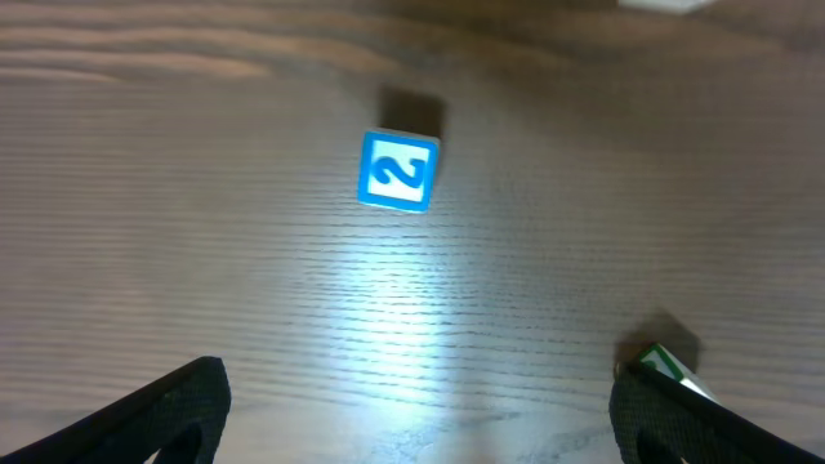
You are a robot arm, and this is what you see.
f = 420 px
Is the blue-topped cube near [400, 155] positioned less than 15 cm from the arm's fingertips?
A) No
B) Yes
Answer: B
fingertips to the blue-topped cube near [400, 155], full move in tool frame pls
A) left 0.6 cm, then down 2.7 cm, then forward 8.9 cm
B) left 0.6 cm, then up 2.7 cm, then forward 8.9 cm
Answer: B
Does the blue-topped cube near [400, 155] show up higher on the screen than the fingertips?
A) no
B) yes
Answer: B
